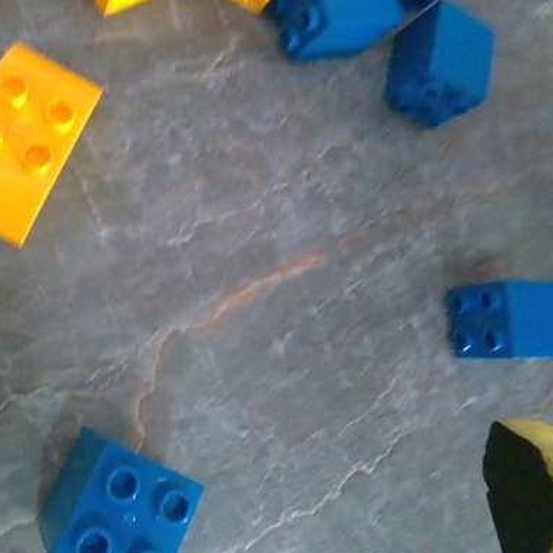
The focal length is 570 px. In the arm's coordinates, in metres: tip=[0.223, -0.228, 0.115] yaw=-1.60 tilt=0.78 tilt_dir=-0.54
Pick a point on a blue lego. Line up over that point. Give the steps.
Blue lego: pixel (115, 519)
Where the gripper would land: (97, 408)
Gap right in the picture ≈ -0.003 m
Gap up in the picture ≈ -0.025 m
Picture right, in the arm's axes = (cos(yaw), sin(yaw)) = (cos(-1.60), sin(-1.60)) = (-0.029, -1.000)
Picture up, in the arm's axes = (-sin(yaw), cos(yaw)) = (1.000, -0.029)
Move = gap right · picture right + gap up · picture up = -0.003 · (-0.029, -1.000) + (-0.025) · (1.000, -0.029) = (-0.025, 0.004) m
New position = tip + move = (0.223, -0.228) + (-0.025, 0.004) = (0.198, -0.224) m
Length of the move = √((-0.025)² + 0.004²) = 0.025 m
Lined up before the move (within 0.02 m)? 0.025 ≥ 0.02, so no
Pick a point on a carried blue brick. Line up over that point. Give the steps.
Carried blue brick: pixel (440, 68)
Where the gripper would land: (97, 408)
Gap right in the picture ≈ 0.130 m
Gap up in the picture ≈ 0.135 m
Picture right, in the arm's axes = (cos(yaw), sin(yaw)) = (cos(-1.60), sin(-1.60)) = (-0.029, -1.000)
Picture up, in the arm's axes = (-sin(yaw), cos(yaw)) = (1.000, -0.029)
Move = gap right · picture right + gap up · picture up = 0.130 · (-0.029, -1.000) + 0.135 · (1.000, -0.029) = (0.131, -0.134) m
New position = tip + move = (0.223, -0.228) + (0.131, -0.134) = (0.354, -0.362) m
Length of the move = √(0.131² + (-0.134)²) = 0.187 m
Lined up before the move (within 0.02 m)? 0.187 ≥ 0.02, so no
